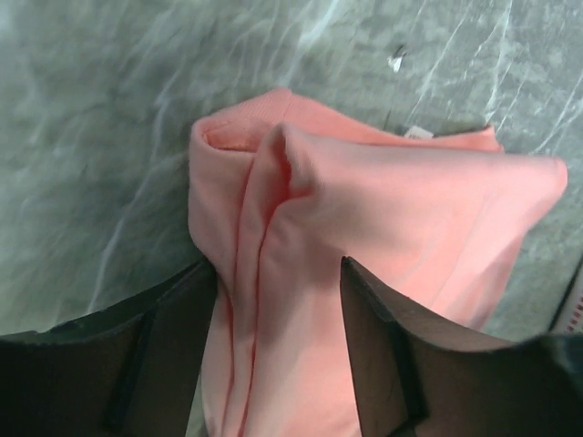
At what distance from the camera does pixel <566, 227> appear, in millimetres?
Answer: Depth: 379 millimetres.
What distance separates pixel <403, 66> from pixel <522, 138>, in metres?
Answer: That's roughly 0.147 metres.
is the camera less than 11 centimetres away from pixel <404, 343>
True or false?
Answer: True.
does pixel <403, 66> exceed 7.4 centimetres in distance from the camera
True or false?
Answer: True.
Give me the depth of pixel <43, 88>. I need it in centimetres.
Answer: Somewhere near 10.1 centimetres.
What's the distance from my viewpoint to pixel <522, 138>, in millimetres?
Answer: It's roughly 261 millimetres from the lens.
